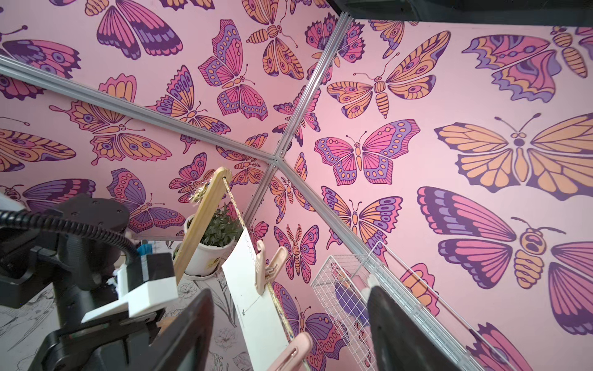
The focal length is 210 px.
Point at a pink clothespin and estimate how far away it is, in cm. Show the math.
Pixel: (266, 272)
Opposite edges: (255, 266), (281, 268)
Size in pixels = sqrt((281 - 255)^2 + (268 - 266)^2) = 26 px
Physical size ≈ 2.6 cm
Distance = focal length * physical size / size in pixels = 210 * 2.6 / 26 = 21.0 cm
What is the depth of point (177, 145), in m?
0.681
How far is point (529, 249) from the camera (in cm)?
34.7
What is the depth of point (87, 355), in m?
0.187
